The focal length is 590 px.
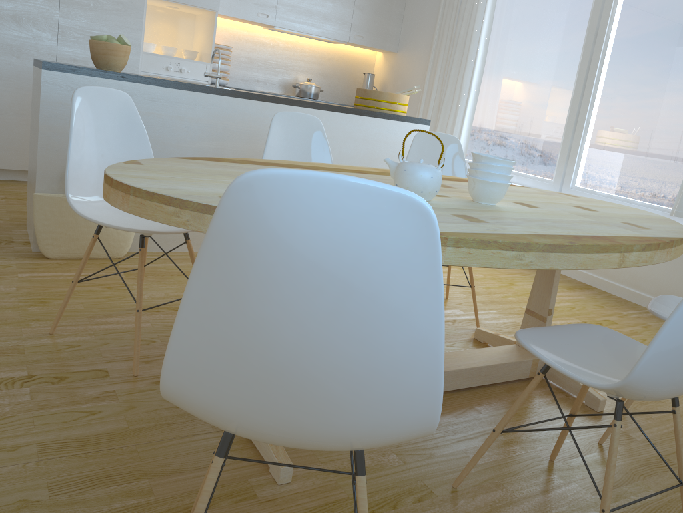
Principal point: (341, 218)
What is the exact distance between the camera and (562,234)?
160 cm

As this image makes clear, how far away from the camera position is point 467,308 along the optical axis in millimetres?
3201

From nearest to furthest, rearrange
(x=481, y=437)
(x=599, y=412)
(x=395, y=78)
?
(x=481, y=437), (x=599, y=412), (x=395, y=78)

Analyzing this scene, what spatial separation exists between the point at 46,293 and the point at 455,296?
209 centimetres

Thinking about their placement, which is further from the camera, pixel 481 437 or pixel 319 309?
pixel 481 437

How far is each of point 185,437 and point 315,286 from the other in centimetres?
112

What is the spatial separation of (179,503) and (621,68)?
3941 mm

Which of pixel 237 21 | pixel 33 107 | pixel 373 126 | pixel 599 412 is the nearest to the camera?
pixel 599 412

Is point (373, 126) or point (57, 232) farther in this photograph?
point (373, 126)

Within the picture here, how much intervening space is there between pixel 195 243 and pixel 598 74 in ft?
9.96

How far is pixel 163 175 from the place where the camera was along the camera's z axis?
1.54m

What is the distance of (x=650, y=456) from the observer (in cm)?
196

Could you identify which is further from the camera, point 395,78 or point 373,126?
point 395,78

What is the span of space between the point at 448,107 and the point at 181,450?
427cm

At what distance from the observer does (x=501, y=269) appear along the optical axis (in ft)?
13.7

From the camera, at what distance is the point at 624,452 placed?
6.42 ft

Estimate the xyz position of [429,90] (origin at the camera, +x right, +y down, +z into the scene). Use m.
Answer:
(0.84, -1.21, 5.58)

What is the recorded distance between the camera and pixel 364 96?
13.2 feet

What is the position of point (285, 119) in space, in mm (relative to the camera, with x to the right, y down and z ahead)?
(-261, -465, 2767)

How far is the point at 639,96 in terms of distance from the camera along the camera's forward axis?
156 inches

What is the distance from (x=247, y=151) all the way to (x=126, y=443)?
2110 millimetres

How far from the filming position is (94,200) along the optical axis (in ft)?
7.00

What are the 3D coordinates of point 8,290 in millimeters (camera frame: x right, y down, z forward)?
(-1397, 300, 2476)
